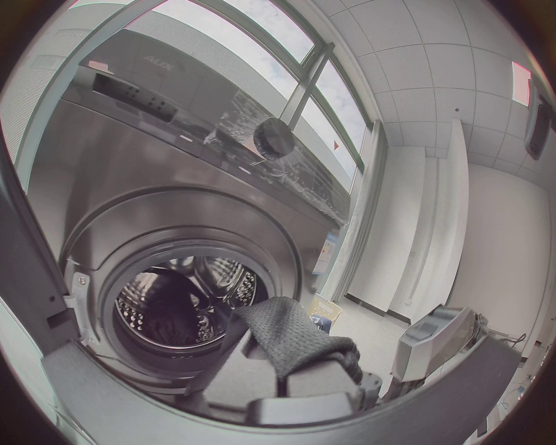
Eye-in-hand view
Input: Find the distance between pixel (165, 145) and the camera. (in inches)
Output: 5.1 inches
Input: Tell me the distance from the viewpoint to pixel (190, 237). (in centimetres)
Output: 17.7 centimetres
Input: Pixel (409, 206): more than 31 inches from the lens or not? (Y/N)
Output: Y
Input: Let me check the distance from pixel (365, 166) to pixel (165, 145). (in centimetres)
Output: 224.6 centimetres
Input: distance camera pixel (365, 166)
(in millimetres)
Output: 1826 millimetres
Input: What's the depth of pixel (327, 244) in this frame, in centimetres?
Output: 36.4 centimetres
